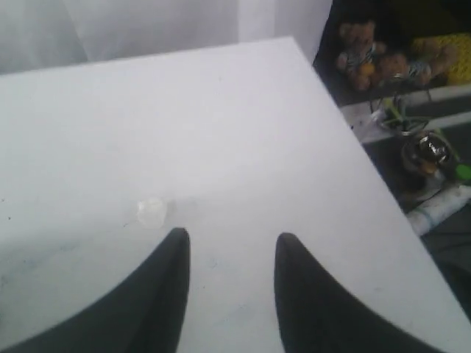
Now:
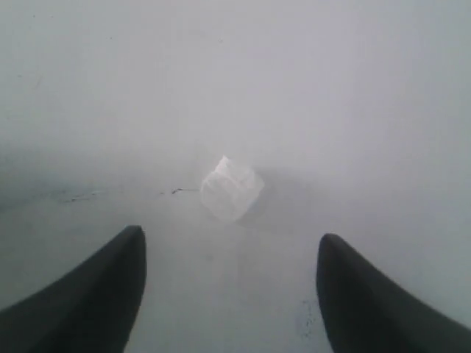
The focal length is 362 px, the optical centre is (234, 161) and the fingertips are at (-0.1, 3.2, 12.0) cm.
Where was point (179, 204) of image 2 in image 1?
[129, 230]
